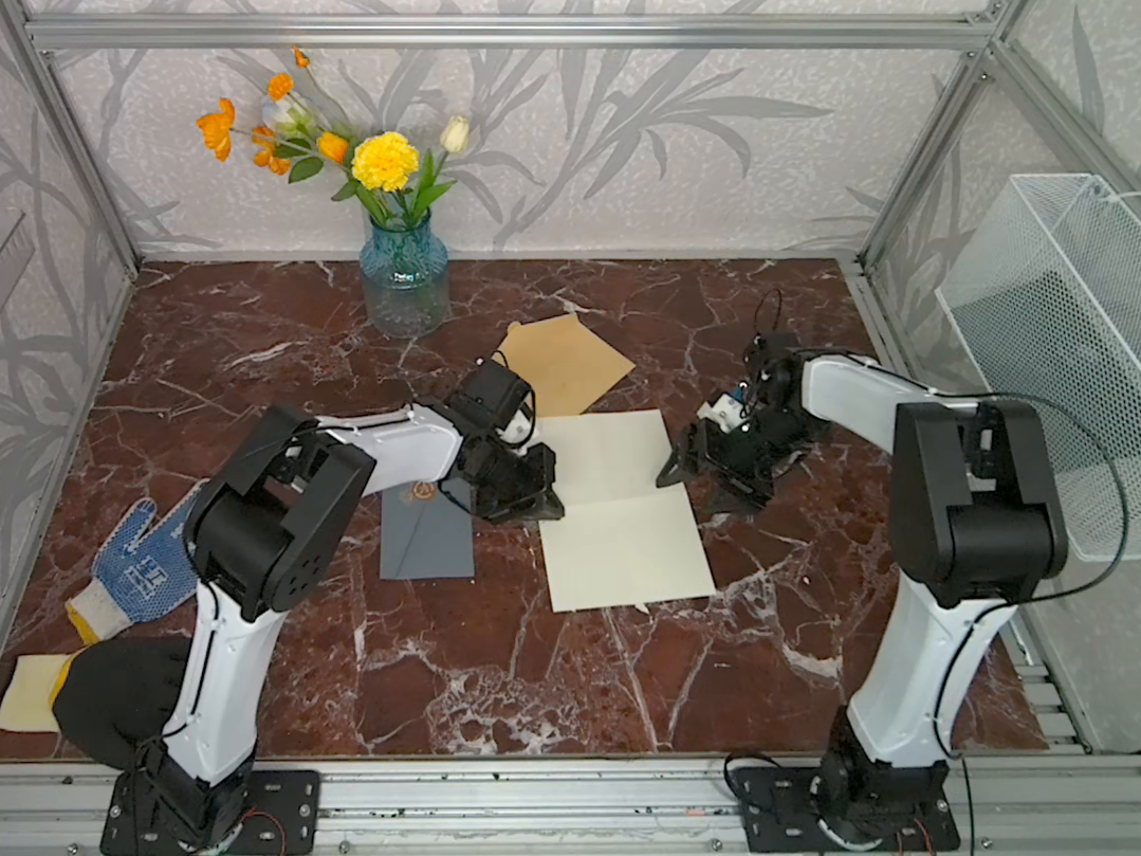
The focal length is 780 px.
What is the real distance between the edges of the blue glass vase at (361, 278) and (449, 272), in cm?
12.0
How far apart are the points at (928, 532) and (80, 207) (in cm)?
111.5
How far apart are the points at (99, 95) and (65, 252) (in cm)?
22.7
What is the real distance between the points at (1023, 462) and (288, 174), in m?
0.83
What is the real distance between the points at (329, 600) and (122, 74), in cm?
72.3
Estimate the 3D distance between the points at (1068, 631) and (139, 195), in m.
1.33
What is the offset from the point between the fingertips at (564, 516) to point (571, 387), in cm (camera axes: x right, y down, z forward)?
2.6, -14.6, 12.9
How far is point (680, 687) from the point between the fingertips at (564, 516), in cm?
22.0
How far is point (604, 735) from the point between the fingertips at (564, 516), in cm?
23.9
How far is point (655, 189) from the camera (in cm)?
118.8
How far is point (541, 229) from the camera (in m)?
1.24
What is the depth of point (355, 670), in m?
0.84
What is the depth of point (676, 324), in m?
1.15
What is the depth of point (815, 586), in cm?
90.2
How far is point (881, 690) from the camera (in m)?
0.64
